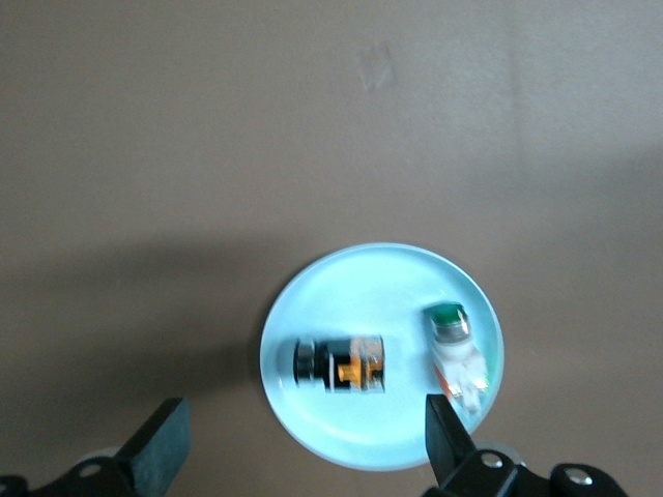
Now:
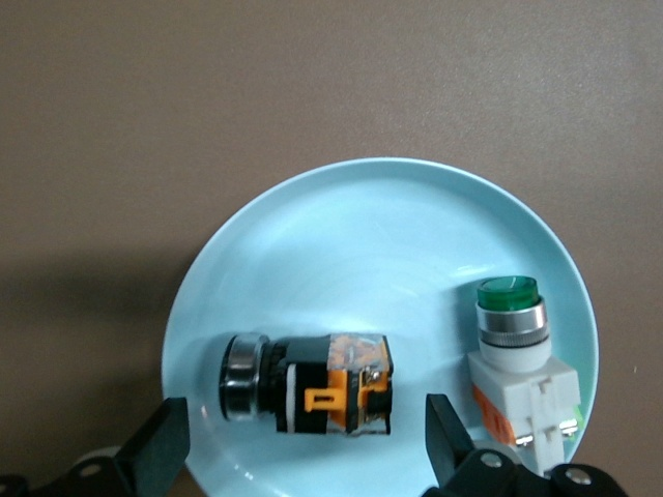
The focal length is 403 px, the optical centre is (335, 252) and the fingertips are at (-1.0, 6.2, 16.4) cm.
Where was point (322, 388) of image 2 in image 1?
[348, 369]
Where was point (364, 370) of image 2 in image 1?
[370, 359]
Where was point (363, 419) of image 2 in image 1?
[370, 385]
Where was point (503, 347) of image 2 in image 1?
[445, 343]
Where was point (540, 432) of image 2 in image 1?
[465, 389]
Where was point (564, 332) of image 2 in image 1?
[480, 331]
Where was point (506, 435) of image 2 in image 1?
[448, 392]
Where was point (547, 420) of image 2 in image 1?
[469, 383]
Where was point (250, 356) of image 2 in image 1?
[309, 352]
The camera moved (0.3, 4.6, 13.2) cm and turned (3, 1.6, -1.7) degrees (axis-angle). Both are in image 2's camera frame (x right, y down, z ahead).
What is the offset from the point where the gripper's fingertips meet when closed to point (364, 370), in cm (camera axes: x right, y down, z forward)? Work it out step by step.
Match in image 1: (370, 359)
Lens distortion: small, but the shift is too small to rely on once the turn is undone
Estimated depth ≈ 15.1 cm
Right of the camera = (x − centre x) × depth / focal length = (364 − 335) × 15.1 / 403 = 1.1 cm
Down from the camera = (y − centre y) × depth / focal length = (370 − 252) × 15.1 / 403 = 4.4 cm
From the fingertips = (right, down, depth) − fingertips = (1.1, 4.4, 15.1) − (-1.0, 6.2, 16.4) = (2.1, -1.8, -1.3) cm
Between the fingers? no
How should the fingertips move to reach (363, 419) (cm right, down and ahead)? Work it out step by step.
Match in image 1: (370, 385)
Lens distortion: small, but the shift is too small to rely on once the turn is undone
Estimated depth ≈ 15.2 cm
Right of the camera = (x − centre x) × depth / focal length = (363 − 335) × 15.2 / 403 = 1.1 cm
Down from the camera = (y − centre y) × depth / focal length = (419 − 252) × 15.2 / 403 = 6.3 cm
From the fingertips = (right, down, depth) − fingertips = (1.1, 6.3, 15.2) − (-1.0, 6.2, 16.4) = (2.1, 0.1, -1.2) cm
Between the fingers? maybe
